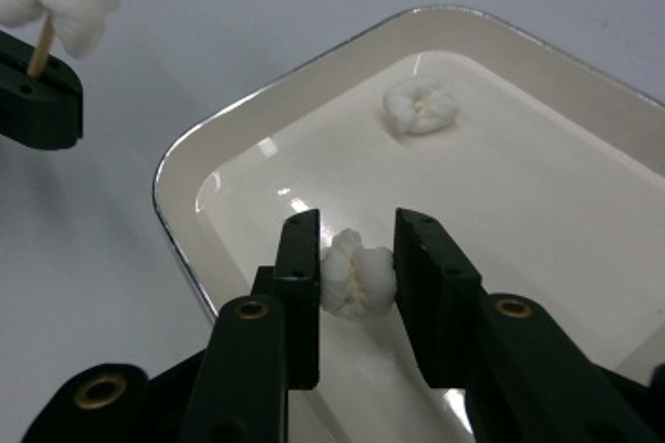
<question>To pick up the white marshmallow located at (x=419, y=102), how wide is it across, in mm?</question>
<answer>Roughly 22 mm.</answer>
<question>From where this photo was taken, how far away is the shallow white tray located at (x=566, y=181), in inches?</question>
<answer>Estimated at 5.4 in.</answer>
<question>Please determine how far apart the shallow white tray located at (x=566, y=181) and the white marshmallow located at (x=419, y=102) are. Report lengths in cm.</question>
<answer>That's roughly 5.7 cm.</answer>
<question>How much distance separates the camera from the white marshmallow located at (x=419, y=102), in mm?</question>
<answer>That's 149 mm.</answer>
